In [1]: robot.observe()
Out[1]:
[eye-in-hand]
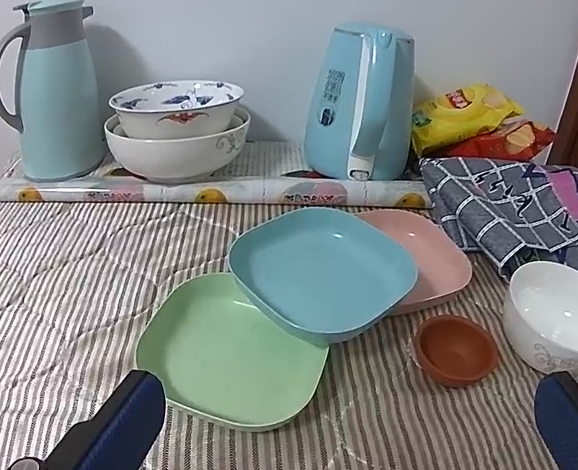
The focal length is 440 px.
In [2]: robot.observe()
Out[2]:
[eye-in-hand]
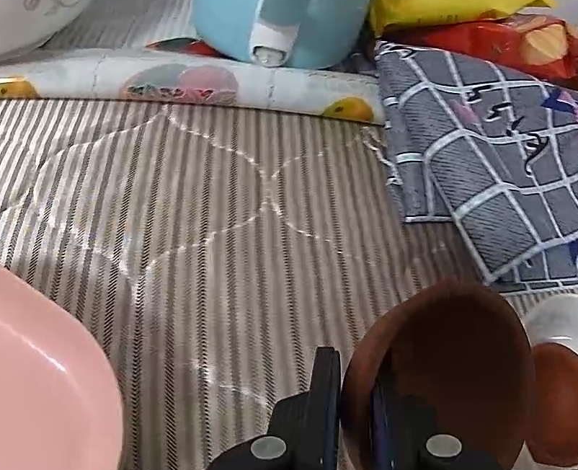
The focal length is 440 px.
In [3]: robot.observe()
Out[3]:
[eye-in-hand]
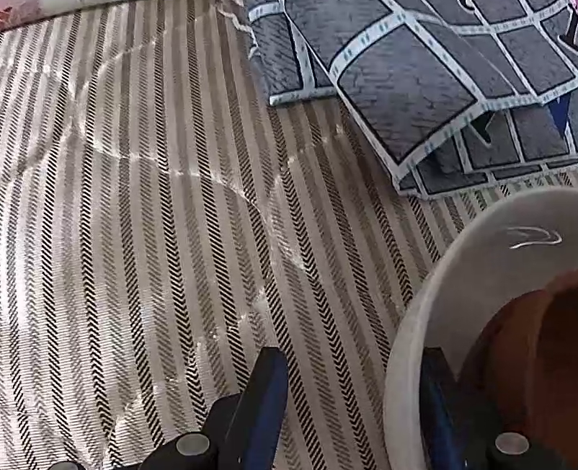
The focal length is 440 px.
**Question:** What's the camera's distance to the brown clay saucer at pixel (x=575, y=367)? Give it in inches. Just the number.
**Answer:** 4.4

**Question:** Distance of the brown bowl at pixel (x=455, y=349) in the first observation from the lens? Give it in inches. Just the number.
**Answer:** 14.1

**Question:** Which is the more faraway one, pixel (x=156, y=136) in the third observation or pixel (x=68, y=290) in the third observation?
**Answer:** pixel (x=156, y=136) in the third observation

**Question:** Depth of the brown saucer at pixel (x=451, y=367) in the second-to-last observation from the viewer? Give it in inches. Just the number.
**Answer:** 5.2

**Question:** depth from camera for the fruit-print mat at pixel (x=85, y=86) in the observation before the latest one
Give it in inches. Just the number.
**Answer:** 10.7

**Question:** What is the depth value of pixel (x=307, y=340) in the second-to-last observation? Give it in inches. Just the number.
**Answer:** 8.8

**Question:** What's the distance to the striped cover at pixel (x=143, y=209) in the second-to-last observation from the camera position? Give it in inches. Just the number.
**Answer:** 9.8

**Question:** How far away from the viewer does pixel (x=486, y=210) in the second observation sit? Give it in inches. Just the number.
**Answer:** 9.3

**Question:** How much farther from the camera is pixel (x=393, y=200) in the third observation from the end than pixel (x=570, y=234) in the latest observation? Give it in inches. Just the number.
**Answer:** 16.6

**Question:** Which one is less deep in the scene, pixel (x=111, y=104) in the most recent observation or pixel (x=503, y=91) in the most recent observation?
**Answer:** pixel (x=503, y=91) in the most recent observation

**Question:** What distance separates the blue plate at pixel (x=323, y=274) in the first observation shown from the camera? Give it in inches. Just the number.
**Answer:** 15.4

